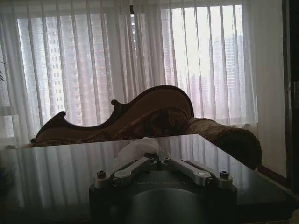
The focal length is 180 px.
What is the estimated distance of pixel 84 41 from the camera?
2.39 meters

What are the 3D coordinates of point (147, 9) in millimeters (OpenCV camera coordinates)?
(-4, -1391, 2418)

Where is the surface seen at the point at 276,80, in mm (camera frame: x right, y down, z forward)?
(1217, -305, 1705)

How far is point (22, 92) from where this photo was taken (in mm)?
2395

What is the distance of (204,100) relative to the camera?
250.0 centimetres

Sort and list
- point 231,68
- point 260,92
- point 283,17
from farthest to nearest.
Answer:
point 231,68, point 260,92, point 283,17

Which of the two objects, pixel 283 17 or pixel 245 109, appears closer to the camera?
pixel 283 17

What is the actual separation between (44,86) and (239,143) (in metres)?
2.39

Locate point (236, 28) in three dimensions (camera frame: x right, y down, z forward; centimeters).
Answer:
(120.8, -115.7, 245.9)

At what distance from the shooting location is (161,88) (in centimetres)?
187.4

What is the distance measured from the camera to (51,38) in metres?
2.36

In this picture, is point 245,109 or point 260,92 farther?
point 245,109

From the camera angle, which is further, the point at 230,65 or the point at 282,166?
the point at 230,65

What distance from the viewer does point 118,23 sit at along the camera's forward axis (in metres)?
2.40

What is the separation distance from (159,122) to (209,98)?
1188 millimetres

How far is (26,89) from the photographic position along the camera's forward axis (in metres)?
2.39

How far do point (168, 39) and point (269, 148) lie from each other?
1.78 m

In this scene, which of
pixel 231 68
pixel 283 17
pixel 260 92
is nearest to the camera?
pixel 283 17

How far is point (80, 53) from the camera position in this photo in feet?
7.85

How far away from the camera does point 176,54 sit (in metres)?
2.47

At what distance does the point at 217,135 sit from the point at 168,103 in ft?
2.70

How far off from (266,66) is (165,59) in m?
1.19

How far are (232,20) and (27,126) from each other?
3.11 metres
